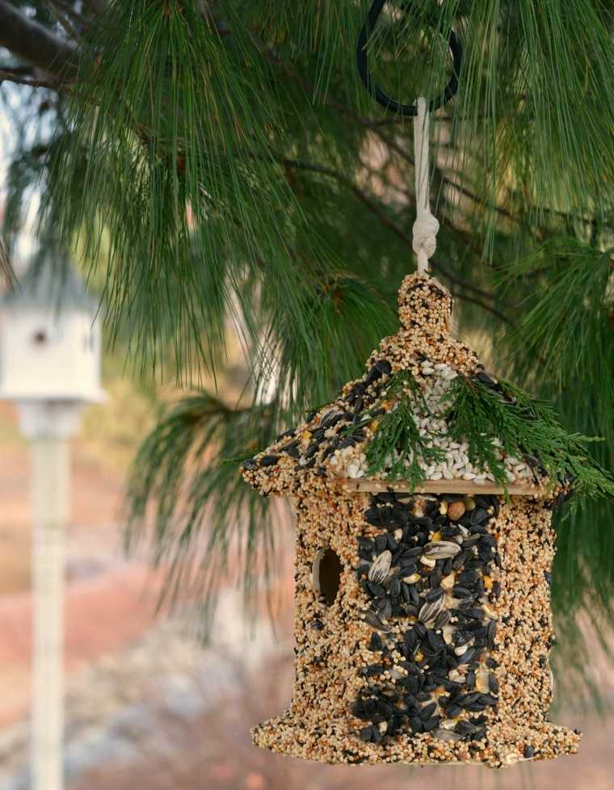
please estimate depth for the spot at pixel <581, 275>
(1) 21.6 cm
(2) 43.6 cm
(3) 177.2 cm
(4) 87.8 cm
4

Depth estimate for the birdseed birdhouse feeder located at <420, 560>, please.
(1) 15.5 cm
(2) 78.8 cm
(3) 45.8 cm
(4) 26.6 cm
2

What depth does the camera see the circular base of feeder located at <409, 747> at?
(1) 40.8 cm
(2) 76.9 cm
(3) 145.1 cm
2

Looking at this photo, what's the depth of the spot at pixel <237, 149>?
(1) 17.1 cm
(2) 37.4 cm
(3) 81.7 cm
(4) 178.4 cm
3

Could you tell me how far apart the circular base of feeder located at <409, 747> and the seed-covered roof located at <417, 419> really are?
(1) 20.9 cm
(2) 29.6 cm
(3) 41.9 cm
(4) 14.8 cm
4

Depth estimate for the seed-covered roof located at <417, 419>, please.
(1) 54.2 cm
(2) 151.3 cm
(3) 76.3 cm
(4) 107.5 cm
3

So how far away from us is the birdhouse entrance hole located at <327, 574> in this picture?
(1) 87.1 cm
(2) 185.4 cm
1

Along the viewing direction, how far away is the spot at pixel <384, 660>?
(1) 162.6 cm
(2) 78.5 cm
2

